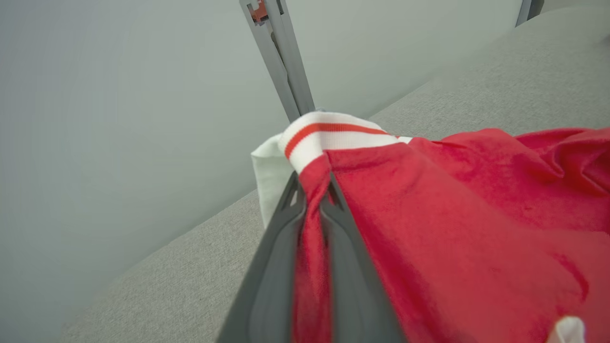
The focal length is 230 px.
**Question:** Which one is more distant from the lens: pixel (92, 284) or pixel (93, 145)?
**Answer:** pixel (92, 284)

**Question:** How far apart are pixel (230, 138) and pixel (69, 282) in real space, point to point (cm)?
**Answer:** approximately 50.8 cm

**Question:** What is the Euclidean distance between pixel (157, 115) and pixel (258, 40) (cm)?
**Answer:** approximately 22.8 cm

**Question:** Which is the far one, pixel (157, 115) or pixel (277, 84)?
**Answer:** pixel (277, 84)

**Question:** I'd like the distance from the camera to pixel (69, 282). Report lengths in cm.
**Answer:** approximately 50.5 cm

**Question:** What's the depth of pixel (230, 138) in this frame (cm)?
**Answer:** approximately 50.4 cm

